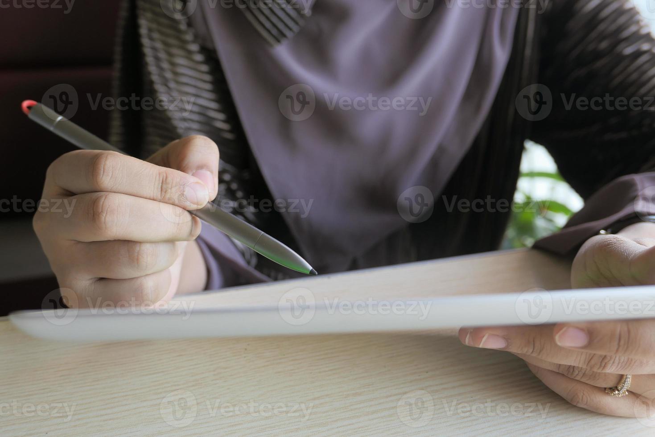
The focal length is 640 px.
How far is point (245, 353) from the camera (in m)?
0.25
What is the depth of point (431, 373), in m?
0.24
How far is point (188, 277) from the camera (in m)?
0.33
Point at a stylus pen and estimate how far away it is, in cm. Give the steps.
Location: (203, 213)
Opposite edges: (22, 105), (315, 273)
Size in the image = sqrt((315 - 22)^2 + (273 - 105)^2) = 338 px
Physical size: about 13.7 cm
Distance from the camera = focal length * physical size / size in the image = 640 * 13.7 / 338 = 25.9 cm
